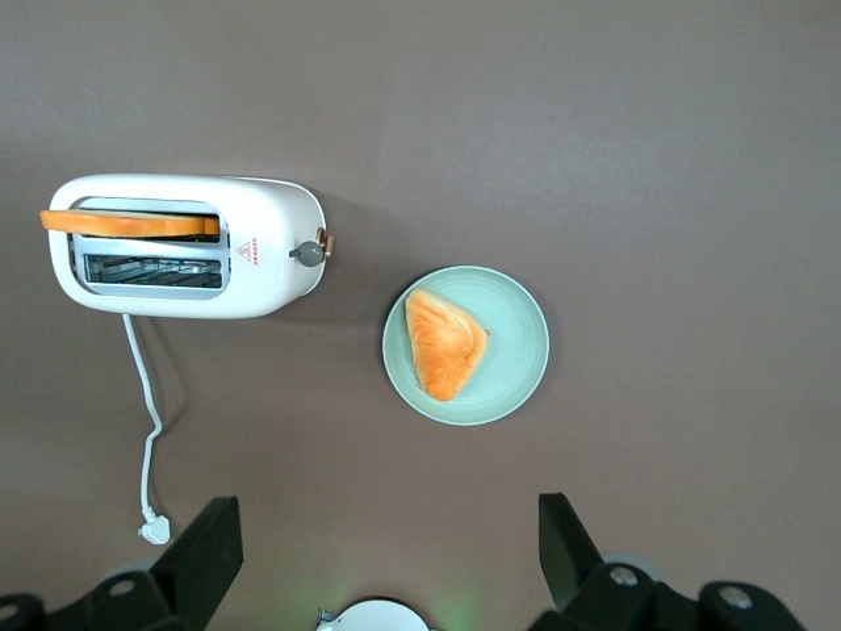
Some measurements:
Would moving the gripper rightward in the image take it from the cream-white toaster toward the golden pastry?
yes
Mirror the photo across its vertical centre line. From the toaster button near (309, 254), which way is the golden pastry now, right or left?
left
If someone viewed this photo upside down, would the golden pastry look higher than the cream-white toaster to them?
yes
To get the cream-white toaster more centred, should the arm rotate the camera a bit right?
no
After a quarter turn clockwise of the image, which of the cream-white toaster or the golden pastry lies closer to the right edge?
the cream-white toaster
